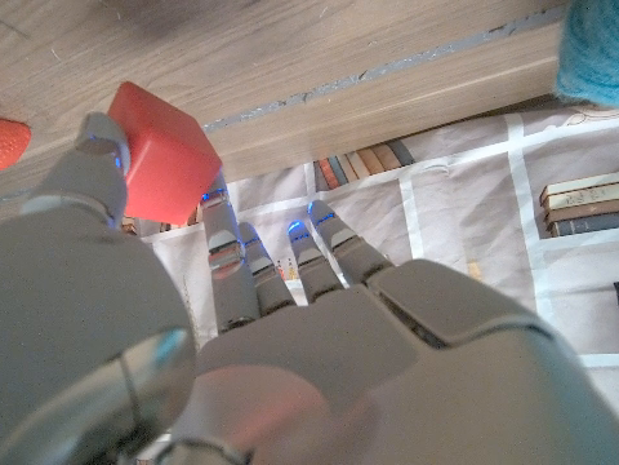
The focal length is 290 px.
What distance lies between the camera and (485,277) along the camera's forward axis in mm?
488

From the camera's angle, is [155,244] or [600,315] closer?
[600,315]

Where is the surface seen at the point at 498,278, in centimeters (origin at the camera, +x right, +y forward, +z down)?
(28.6, 48.4, 6.6)

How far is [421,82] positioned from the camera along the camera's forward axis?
0.33 m

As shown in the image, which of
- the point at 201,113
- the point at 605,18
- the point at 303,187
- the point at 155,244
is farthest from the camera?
the point at 155,244

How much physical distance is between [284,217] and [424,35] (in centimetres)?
37.8

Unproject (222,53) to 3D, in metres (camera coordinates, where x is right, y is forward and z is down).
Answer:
(-0.066, 0.212, -0.123)

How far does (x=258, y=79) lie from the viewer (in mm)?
255

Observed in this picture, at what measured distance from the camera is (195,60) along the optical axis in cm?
21.2

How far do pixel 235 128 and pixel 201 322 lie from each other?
0.44 m

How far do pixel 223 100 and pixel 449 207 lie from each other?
38.6 centimetres

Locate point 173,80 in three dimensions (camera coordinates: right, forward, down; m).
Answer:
(-0.113, 0.228, -0.114)

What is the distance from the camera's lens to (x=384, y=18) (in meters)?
0.22

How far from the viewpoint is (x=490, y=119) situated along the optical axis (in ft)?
1.57

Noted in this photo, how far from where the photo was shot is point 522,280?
0.48m

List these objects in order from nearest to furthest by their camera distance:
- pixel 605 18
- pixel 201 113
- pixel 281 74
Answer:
1. pixel 605 18
2. pixel 281 74
3. pixel 201 113

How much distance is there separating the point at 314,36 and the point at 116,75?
0.496 ft

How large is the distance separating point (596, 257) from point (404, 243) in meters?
0.25

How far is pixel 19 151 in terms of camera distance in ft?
0.75

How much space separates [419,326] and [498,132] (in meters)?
0.51

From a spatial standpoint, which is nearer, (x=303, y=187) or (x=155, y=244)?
(x=303, y=187)

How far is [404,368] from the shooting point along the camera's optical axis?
0.190 feet

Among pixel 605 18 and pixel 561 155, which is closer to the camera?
pixel 605 18
